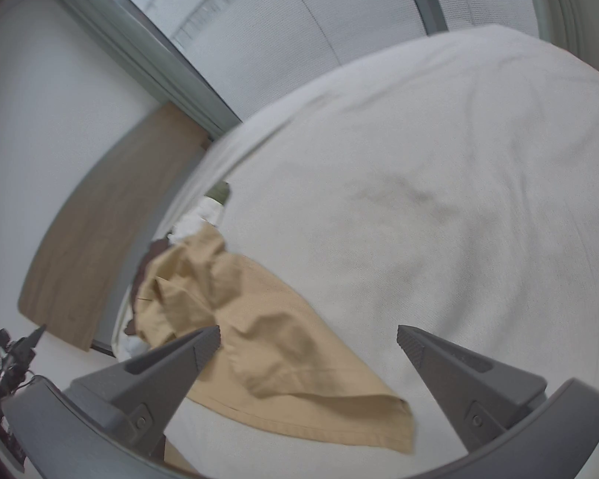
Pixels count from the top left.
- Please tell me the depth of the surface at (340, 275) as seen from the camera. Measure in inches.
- The distance from the camera to the surface at (340, 275) is 8.4 inches.
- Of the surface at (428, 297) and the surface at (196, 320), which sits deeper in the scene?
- Of the pair the surface at (428, 297) and the surface at (196, 320), the one farther out is the surface at (196, 320).
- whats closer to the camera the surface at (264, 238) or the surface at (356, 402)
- Of the surface at (264, 238) and the surface at (356, 402), the camera is closer to the surface at (356, 402).
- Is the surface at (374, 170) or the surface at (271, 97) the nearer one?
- In the comparison between the surface at (374, 170) and the surface at (271, 97), the closer to the camera is the surface at (374, 170).
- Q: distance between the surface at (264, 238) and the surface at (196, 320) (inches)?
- Taking depth into account, the surface at (264, 238) and the surface at (196, 320) are 6.8 inches apart.
